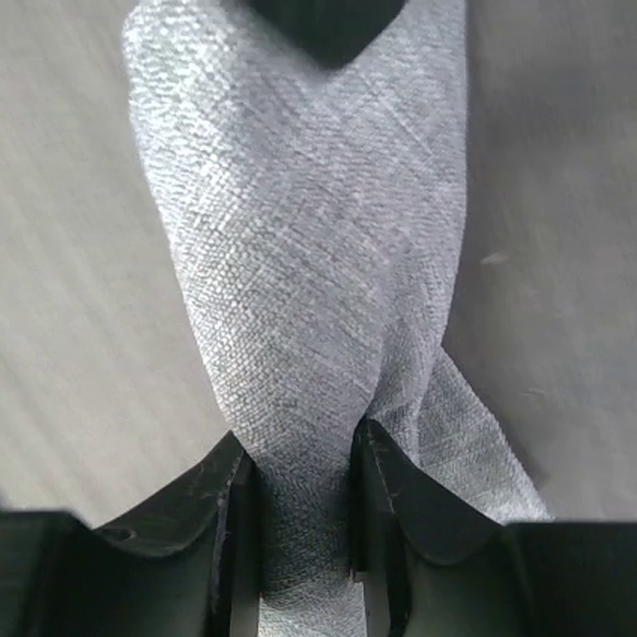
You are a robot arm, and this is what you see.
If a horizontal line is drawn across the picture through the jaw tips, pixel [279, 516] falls below it.
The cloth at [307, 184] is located 0.07 metres from the end effector's fingertips.
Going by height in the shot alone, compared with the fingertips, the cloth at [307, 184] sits higher.
